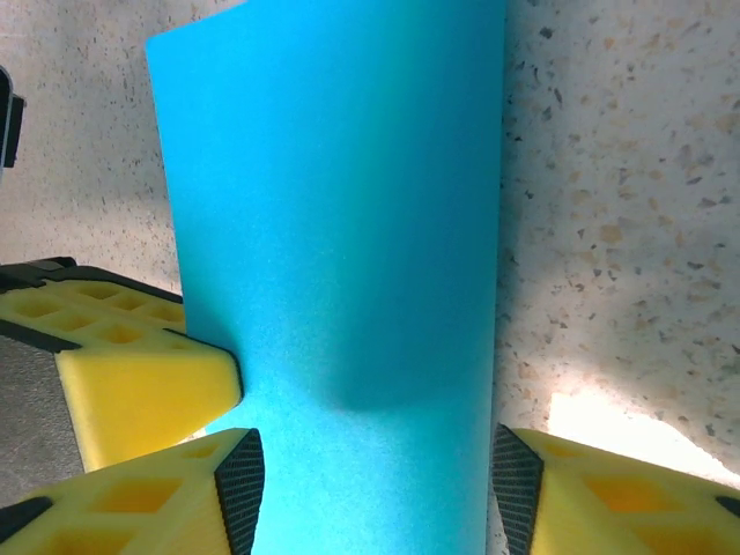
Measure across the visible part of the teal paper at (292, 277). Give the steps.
Real size ≈ 8.1 cm
Edge pixels: (182, 277), (494, 277)
Apparent size = 494 - 182 = 312 px
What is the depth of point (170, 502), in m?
0.062
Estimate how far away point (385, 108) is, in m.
0.088
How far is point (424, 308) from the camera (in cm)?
9.7
